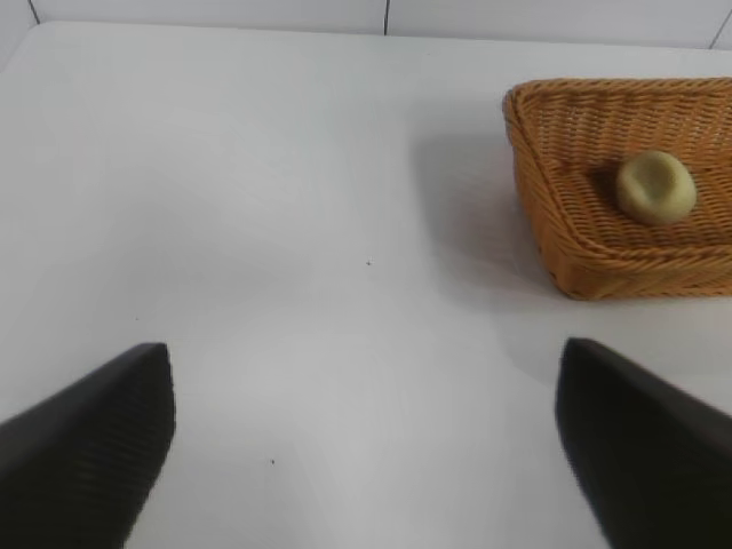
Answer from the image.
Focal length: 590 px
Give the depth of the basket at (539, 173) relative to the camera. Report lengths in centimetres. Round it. 43 centimetres.
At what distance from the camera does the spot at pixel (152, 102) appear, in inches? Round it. 23 inches.
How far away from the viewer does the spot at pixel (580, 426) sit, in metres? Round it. 0.11 metres.
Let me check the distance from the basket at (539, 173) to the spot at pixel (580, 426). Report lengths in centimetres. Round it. 34 centimetres.
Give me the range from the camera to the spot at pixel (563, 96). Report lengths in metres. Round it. 0.49 metres.
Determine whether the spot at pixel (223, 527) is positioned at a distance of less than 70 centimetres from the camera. Yes.
